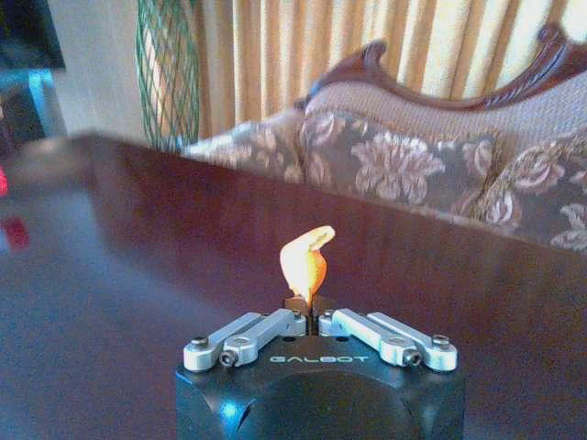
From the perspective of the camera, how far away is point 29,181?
414 mm

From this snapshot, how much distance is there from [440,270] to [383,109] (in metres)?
1.233

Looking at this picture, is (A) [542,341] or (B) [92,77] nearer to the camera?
(A) [542,341]

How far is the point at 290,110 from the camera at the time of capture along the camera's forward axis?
1634mm

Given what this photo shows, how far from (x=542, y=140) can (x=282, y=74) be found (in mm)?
1496

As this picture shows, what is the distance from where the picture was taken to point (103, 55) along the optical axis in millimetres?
2273

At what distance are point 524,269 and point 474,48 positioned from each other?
5.756ft

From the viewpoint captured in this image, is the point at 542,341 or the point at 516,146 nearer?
the point at 542,341

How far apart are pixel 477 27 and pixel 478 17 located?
40mm

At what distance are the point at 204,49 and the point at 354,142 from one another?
1.557 m

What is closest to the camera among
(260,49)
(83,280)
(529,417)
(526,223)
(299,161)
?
(529,417)

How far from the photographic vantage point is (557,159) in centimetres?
101.3

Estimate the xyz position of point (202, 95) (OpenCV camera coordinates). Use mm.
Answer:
(-605, -878, 2486)

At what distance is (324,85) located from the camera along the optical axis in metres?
1.534

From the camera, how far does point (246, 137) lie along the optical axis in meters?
1.272

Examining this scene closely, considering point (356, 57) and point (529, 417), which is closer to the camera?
point (529, 417)

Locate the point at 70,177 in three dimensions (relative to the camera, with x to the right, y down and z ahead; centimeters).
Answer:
(-26.1, -5.3, 42.5)

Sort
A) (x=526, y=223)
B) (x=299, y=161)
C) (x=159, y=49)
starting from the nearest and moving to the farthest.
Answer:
(x=526, y=223)
(x=299, y=161)
(x=159, y=49)

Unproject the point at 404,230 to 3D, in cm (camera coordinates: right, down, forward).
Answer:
(10.5, 0.8, 32.8)

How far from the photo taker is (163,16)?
1627 millimetres

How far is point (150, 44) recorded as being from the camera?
1.768 m

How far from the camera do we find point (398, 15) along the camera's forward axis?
1.752m

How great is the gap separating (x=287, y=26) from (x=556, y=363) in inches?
87.01
